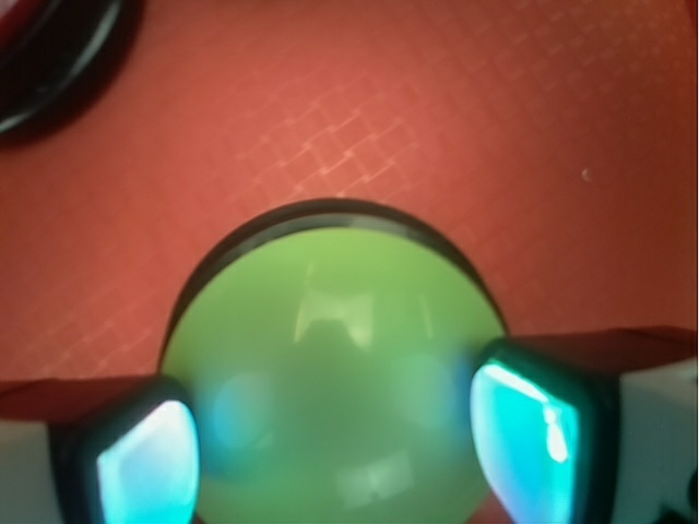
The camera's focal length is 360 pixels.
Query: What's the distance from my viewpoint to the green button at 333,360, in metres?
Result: The green button at 333,360 sits about 0.068 metres away.
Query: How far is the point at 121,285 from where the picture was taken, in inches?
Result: Looks like 3.8 inches.
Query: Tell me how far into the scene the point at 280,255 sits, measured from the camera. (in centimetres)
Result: The camera is 6.7 centimetres from the point at 280,255.
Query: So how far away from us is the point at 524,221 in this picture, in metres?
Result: It's 0.102 metres away.
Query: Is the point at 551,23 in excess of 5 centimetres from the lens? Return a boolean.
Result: True
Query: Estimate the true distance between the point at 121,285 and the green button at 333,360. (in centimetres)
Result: I get 6.7 centimetres.
